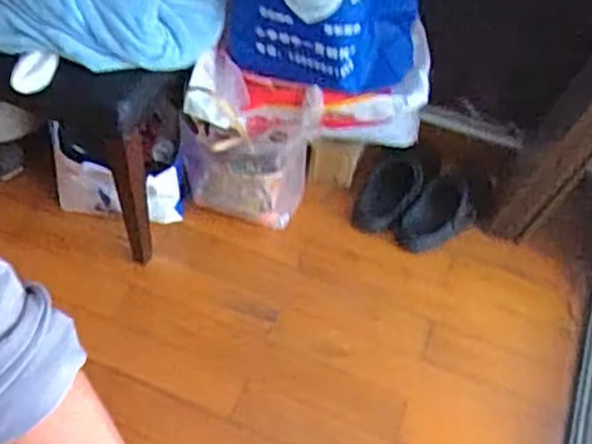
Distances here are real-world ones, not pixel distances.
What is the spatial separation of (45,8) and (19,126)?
0.443 meters

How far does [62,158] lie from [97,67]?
30.6cm

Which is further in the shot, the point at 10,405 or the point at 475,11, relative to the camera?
the point at 475,11

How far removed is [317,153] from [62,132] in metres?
0.548

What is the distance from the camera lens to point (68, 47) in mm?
1180

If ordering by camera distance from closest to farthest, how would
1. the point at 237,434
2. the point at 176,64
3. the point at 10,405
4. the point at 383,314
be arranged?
1. the point at 10,405
2. the point at 176,64
3. the point at 237,434
4. the point at 383,314

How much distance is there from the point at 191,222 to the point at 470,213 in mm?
631

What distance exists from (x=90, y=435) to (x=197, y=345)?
3.560 ft

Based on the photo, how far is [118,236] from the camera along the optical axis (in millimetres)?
1617

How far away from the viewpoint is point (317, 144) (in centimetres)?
157.3

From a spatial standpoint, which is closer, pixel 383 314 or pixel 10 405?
pixel 10 405

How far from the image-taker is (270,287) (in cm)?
155.1

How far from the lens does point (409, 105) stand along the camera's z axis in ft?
4.592

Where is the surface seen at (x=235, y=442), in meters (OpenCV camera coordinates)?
(-0.115, 0.409, 1.365)

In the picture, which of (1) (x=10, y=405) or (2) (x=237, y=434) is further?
(2) (x=237, y=434)

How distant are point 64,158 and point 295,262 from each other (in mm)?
537

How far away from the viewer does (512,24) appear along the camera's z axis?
1.567 m

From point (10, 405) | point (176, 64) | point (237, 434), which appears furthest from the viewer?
point (237, 434)

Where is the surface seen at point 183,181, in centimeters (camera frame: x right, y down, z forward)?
(-25.3, -9.2, 160.8)

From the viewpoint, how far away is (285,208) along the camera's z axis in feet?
5.228

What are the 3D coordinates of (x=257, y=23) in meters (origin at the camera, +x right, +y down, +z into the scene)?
(-0.068, -0.352, 1.259)

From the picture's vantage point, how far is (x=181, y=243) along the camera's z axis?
1.589 meters

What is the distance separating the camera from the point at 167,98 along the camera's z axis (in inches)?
54.03
